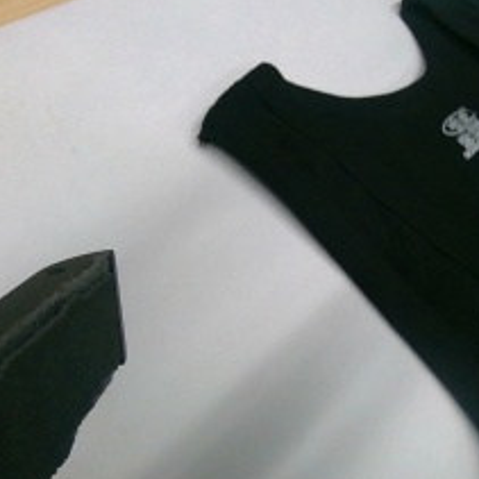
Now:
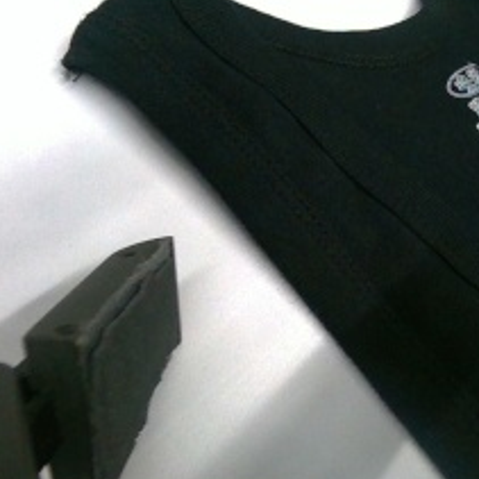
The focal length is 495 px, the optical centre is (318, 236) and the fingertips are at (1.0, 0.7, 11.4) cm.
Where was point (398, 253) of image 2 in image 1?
[402, 241]
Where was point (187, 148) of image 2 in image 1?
[272, 184]
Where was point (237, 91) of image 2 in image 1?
[300, 147]
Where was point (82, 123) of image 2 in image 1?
[210, 172]
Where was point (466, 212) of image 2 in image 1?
[452, 214]
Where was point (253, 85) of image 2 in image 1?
[310, 141]
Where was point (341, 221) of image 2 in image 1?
[366, 223]
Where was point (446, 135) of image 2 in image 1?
[440, 163]
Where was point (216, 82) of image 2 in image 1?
[287, 143]
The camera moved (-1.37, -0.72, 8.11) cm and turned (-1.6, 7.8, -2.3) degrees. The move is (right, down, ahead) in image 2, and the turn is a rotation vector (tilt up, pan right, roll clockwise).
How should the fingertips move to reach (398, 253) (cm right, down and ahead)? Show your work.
Match in image 1: (402, 241)
Lens distortion: small
Corrected for the turn = (402, 241) rotated by (1.6, -7.8, 2.3) degrees = (334, 229)
Disparity in x = 334 - 398 = -64 px
Pixels from centre = 334 - 318 = 16 px
Depth = (focal length × move right - pixels from centre × move ahead) / disparity = (495 × (-1.37) - 16 × 8.11) / (-64) = (-678.15 - 129.76) / (-64) = -807.91 / (-64) = 12.6 cm
Right of the camera = (x - centre x) × depth / focal length = (398 - 318) × 12.6 / 495 = 2.0 cm
Down from the camera = (y - centre y) × depth / focal length = (253 - 236) × 12.6 / 495 = 0.4 cm
Offset = (right, down, depth) - fingertips = (2.0, 0.4, 12.6) - (1.0, 0.7, 11.4) = (1.0, -0.3, 1.2) cm
If I closed now, would that point be between the fingertips? maybe
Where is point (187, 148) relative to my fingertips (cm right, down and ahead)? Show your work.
Match in image 1: (272, 184)
Lens distortion: small
Corrected for the turn = (272, 184) rotated by (1.6, -7.8, 2.3) degrees = (205, 165)
Disparity in x = 205 - 187 = 18 px
Pixels from centre = 205 - 318 = -113 px
Depth = (focal length × move right - pixels from centre × move ahead) / disparity = (495 × (-1.37) - (-113) × 8.11) / 18 = (-678.15 - (-916.43)) / 18 = 238.28 / 18 = 13.2 cm
Right of the camera = (x - centre x) × depth / focal length = (187 - 318) × 13.2 / 495 = -3.5 cm
Down from the camera = (y - centre y) × depth / focal length = (148 - 236) × 13.2 / 495 = -2.3 cm
Offset = (right, down, depth) - fingertips = (-3.5, -2.3, 13.2) - (1.0, 0.7, 11.4) = (-4.5, -3.0, 1.8) cm
If I closed now, would that point be between the fingertips? no
